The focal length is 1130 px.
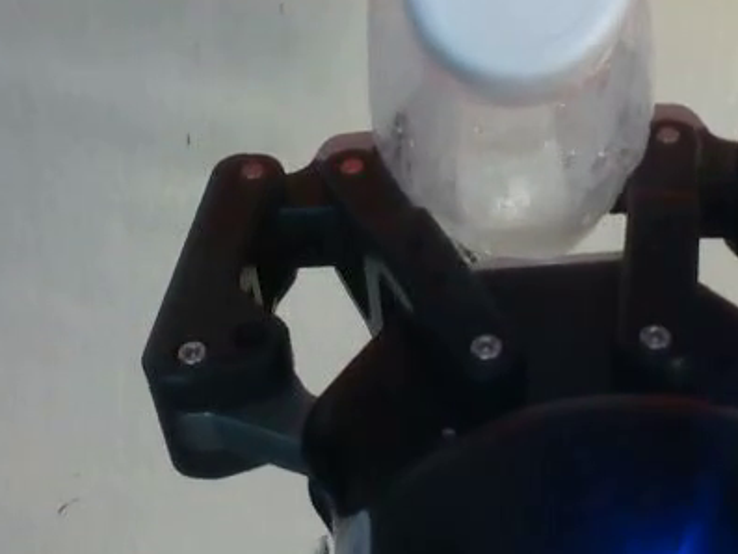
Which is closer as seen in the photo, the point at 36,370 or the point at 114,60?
the point at 114,60

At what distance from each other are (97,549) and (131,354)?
15.6 cm

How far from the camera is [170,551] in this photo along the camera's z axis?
665 mm

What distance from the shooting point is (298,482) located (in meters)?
0.646

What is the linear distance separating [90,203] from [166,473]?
0.618ft

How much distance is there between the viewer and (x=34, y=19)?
0.430m

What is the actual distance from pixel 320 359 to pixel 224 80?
0.175 metres

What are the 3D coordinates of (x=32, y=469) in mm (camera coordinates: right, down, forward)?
(-176, 100, 596)

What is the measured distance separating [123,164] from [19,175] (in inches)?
1.68

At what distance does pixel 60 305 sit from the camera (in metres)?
0.526

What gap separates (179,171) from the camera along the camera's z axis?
48.9 centimetres

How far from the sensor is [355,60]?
18.44 inches

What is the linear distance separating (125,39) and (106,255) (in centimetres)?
11.1

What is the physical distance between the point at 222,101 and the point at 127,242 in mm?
84

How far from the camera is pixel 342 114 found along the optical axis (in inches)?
19.15

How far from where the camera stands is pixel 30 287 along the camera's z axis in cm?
51.5

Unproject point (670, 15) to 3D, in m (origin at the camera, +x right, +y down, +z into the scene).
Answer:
(0.129, -0.112, 0.486)

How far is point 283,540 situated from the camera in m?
0.679

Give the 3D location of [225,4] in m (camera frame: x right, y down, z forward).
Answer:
(-0.056, -0.107, 0.441)
